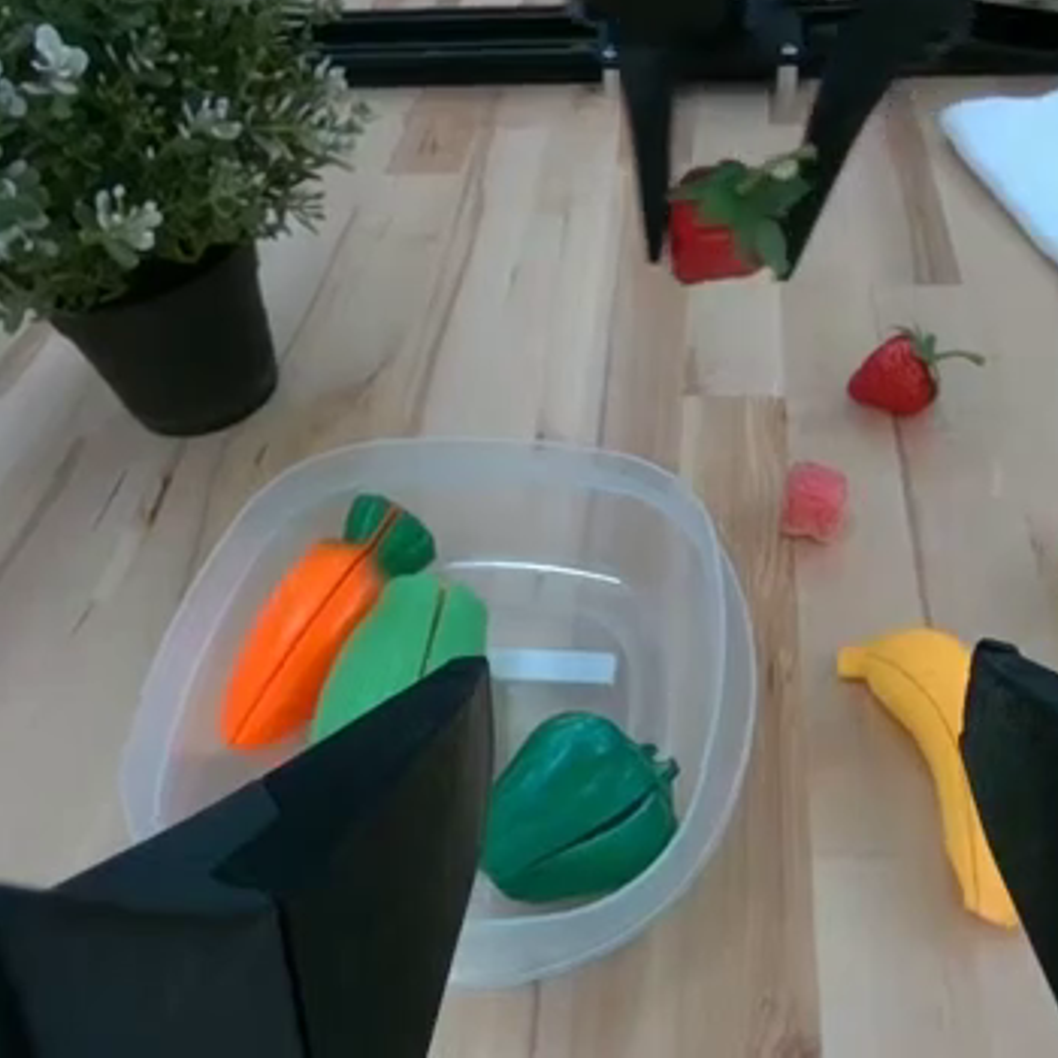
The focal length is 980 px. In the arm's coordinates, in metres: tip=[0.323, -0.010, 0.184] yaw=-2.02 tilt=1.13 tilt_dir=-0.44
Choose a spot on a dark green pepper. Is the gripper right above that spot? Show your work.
Dark green pepper: pixel (572, 808)
Going straight down, the gripper lands: below the image
Error right in the image ≈ -0.029 m
Error up in the image ≈ 0.064 m
Image right, in the arm's axes = (cos(yaw), sin(yaw)) = (cos(-2.02), sin(-2.02)) = (-0.434, -0.901)
Image up, in the arm's axes = (-sin(yaw), cos(yaw)) = (0.901, -0.434)
Move = error right · image right + error up · image up = -0.029 · (-0.434, -0.901) + 0.064 · (0.901, -0.434) = (0.070, -0.002) m
Goal = tip + move = (0.323, -0.010) + (0.070, -0.002) = (0.393, -0.012) m
Length of the move = √(0.070² + (-0.002)²) = 0.070 m
Lined up (within 0.02 m)? 0.070 ≥ 0.02, so no
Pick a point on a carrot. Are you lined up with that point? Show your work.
Carrot: pixel (297, 636)
Going straight down, the gripper lands: below the image
Error right in the image ≈ -0.117 m
Error up in the image ≈ 0.125 m
Image right, in the arm's axes = (cos(yaw), sin(yaw)) = (cos(-2.02), sin(-2.02)) = (-0.434, -0.901)
Image up, in the arm's axes = (-sin(yaw), cos(yaw)) = (0.901, -0.434)
Move = error right · image right + error up · image up = -0.117 · (-0.434, -0.901) + 0.125 · (0.901, -0.434) = (0.163, 0.051) m
Goal = tip + move = (0.323, -0.010) + (0.163, 0.051) = (0.486, 0.041) m
Length of the move = √(0.163² + 0.051²) = 0.171 m
Lined up (within 0.02 m)? 0.171 ≥ 0.02, so no
